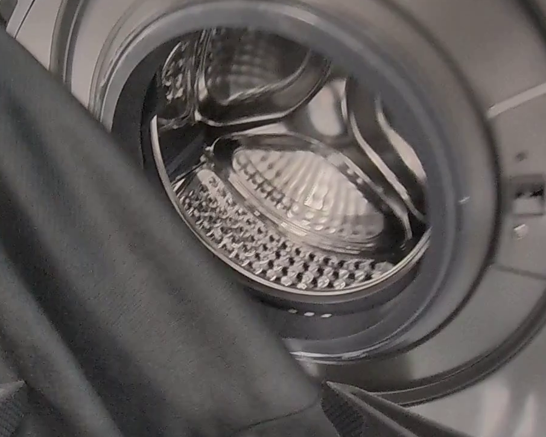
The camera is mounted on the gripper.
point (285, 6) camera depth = 6 in
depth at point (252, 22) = 6 in
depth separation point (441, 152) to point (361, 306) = 6 in
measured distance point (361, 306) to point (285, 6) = 10 in
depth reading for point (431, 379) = 9 in
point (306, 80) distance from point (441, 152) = 13 in
